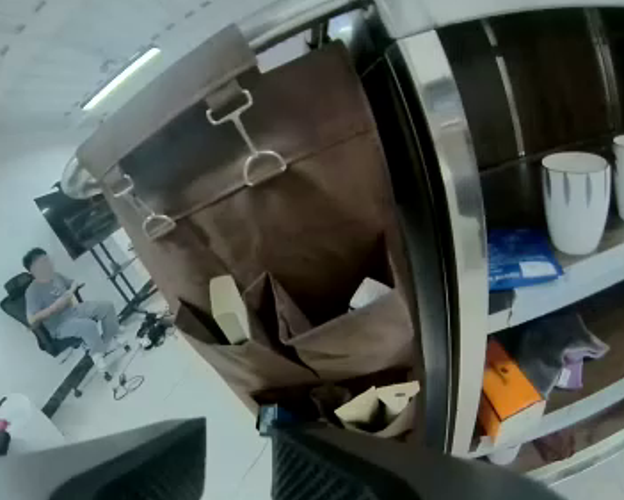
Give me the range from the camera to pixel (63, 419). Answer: 1.48 m
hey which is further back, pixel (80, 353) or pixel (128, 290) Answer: pixel (128, 290)
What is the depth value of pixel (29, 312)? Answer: 1.41 m
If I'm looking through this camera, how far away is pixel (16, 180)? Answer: 1.86 m
